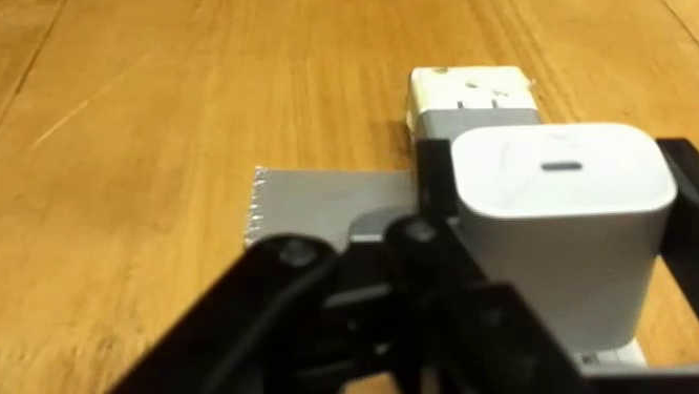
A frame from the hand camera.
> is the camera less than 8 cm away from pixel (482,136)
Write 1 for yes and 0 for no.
0
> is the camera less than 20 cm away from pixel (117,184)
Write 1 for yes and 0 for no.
0
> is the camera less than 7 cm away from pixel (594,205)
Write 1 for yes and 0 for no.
0
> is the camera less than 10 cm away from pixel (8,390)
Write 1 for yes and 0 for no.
0
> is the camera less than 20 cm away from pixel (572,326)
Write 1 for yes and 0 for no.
1
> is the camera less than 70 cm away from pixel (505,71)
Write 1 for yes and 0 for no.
1
